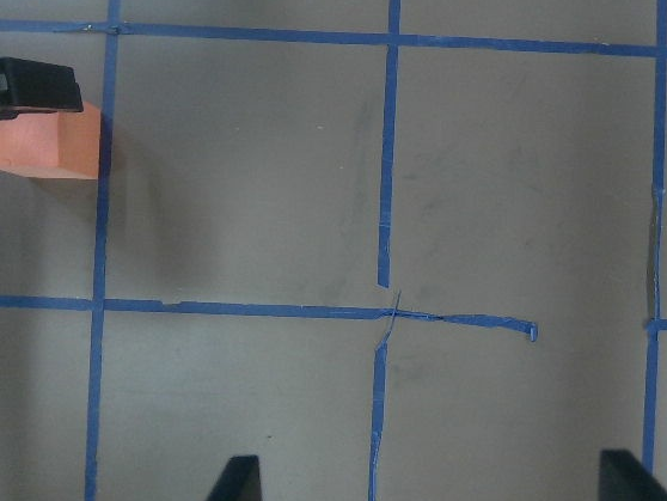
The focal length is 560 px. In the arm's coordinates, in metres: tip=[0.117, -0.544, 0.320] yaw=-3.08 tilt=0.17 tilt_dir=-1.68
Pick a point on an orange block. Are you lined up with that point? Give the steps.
Orange block: pixel (43, 145)
Spot straight below the gripper: (392, 357)
Error right in the picture ≈ -0.262 m
Error up in the picture ≈ 0.171 m
Picture right, in the arm's axes = (cos(yaw), sin(yaw)) = (cos(-3.08), sin(-3.08)) = (-0.998, -0.062)
Picture up, in the arm's axes = (-sin(yaw), cos(yaw)) = (0.062, -0.998)
Move = error right · picture right + error up · picture up = -0.262 · (-0.998, -0.062) + 0.171 · (0.062, -0.998) = (0.272, -0.154) m
Goal = tip + move = (0.117, -0.544) + (0.272, -0.154) = (0.389, -0.698) m
Length of the move = √(0.272² + (-0.154)²) = 0.313 m
Lined up (within 0.02 m)? 0.313 ≥ 0.02, so no
